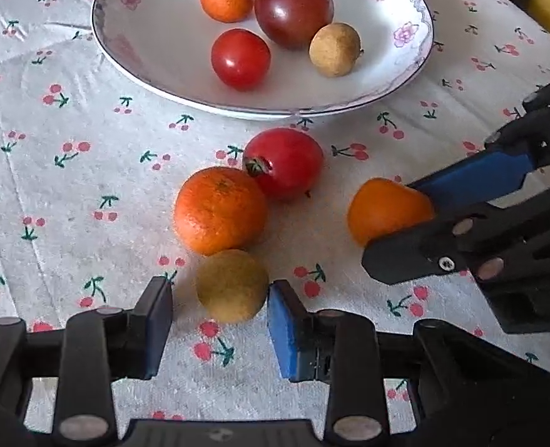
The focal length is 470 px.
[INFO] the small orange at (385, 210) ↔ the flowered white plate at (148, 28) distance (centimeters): 16.2
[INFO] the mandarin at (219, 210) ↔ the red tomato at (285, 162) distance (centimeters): 3.3
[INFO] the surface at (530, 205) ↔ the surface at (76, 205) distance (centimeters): 16.7
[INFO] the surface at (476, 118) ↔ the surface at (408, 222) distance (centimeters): 10.8
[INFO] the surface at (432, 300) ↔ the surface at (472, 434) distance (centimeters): 12.5
